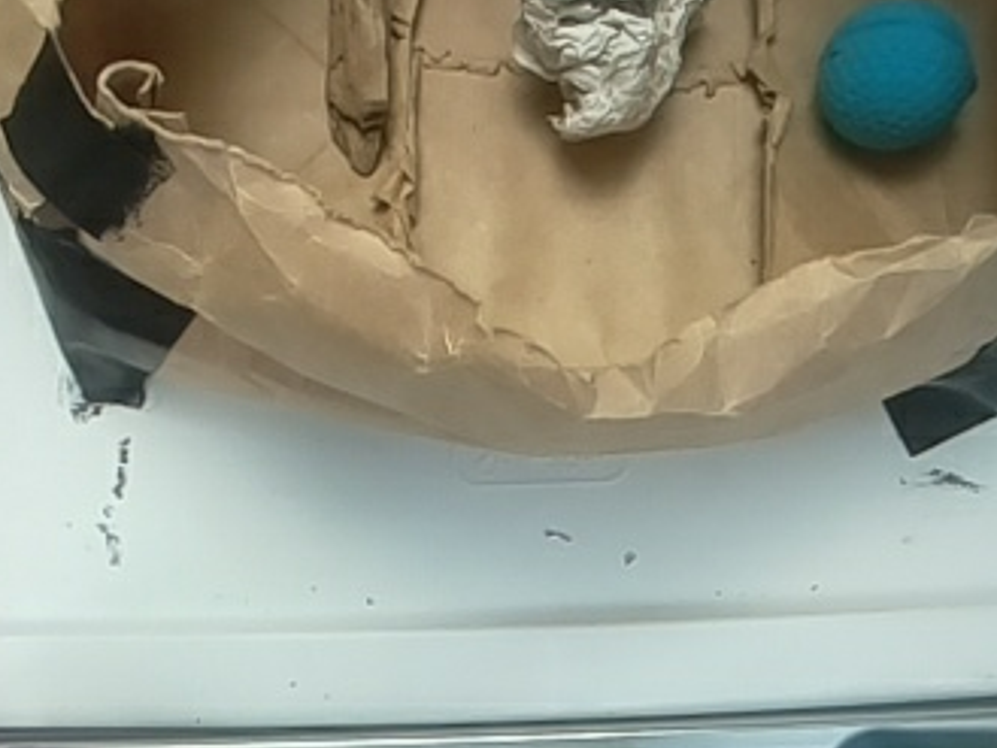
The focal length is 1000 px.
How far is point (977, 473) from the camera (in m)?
0.27
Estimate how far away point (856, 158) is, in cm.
28.0
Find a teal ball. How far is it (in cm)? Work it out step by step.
Position in the image: (901, 74)
Endpoints: (819, 75), (974, 75)
Size in the image = 974 - 819 = 155 px
Actual size ~ 3.9 cm
Depth = focal length * actual size / size in the image = 1000 * 3.9 / 155 = 25.2 cm
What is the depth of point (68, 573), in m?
0.28
